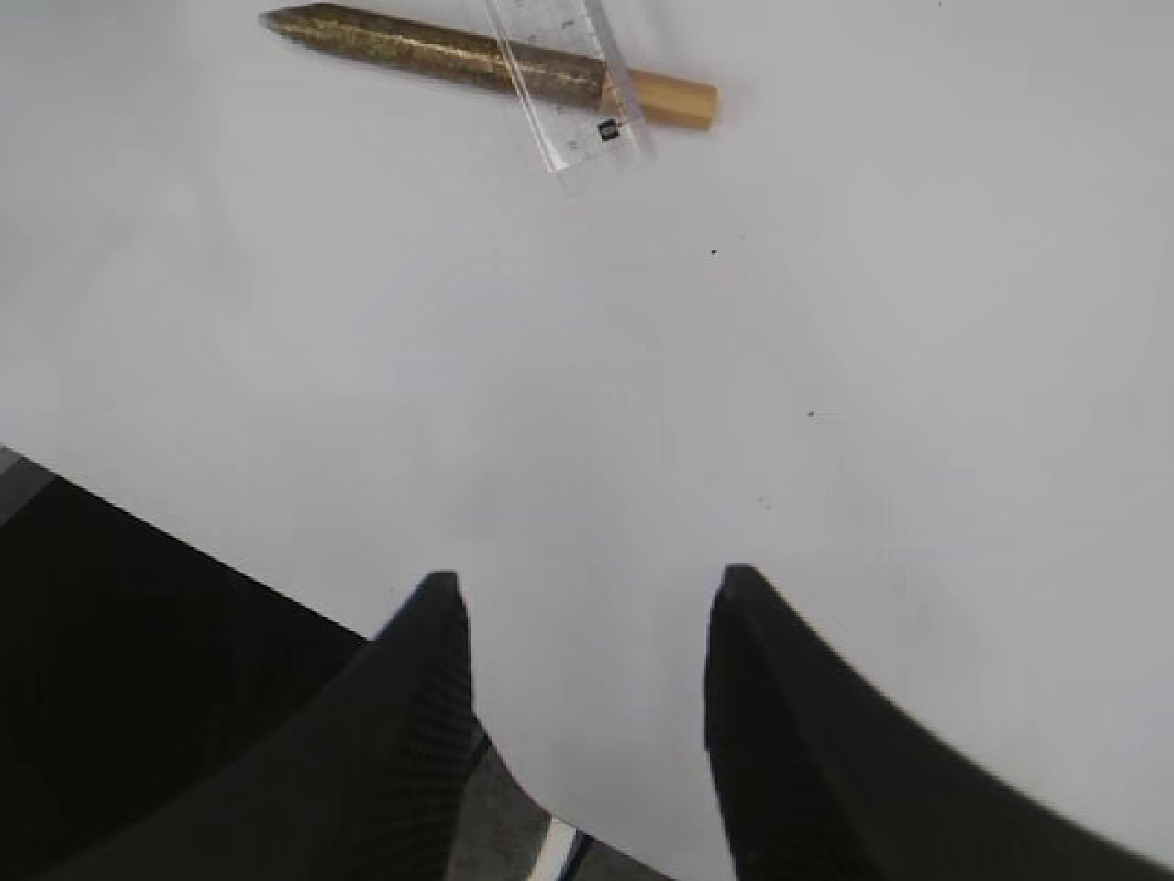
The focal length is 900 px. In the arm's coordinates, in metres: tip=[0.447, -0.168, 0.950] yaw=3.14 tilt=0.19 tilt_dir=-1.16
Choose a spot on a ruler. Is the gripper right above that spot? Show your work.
Ruler: at (576, 136)
Spot straight below the gripper: (612, 355)
Error right in the image ≈ -0.011 m
Error up in the image ≈ 0.065 m
Image right, in the arm's axes = (cos(yaw), sin(yaw)) = (cos(3.14), sin(3.14)) = (-1.000, 0.002)
Image up, in the arm's axes = (-sin(yaw), cos(yaw)) = (-0.002, -1.000)
Move = error right * image right + error up * image up = -0.011 * (-1.000, 0.002) + 0.065 * (-0.002, -1.000) = (0.011, -0.065) m
New position = tip + move = (0.447, -0.168) + (0.011, -0.065) = (0.458, -0.233) m
Distance to move = sqrt(0.011^2 + (-0.065)^2) = 0.066 m
Lined up (within 0.02 m)? 0.066 >= 0.02, so no
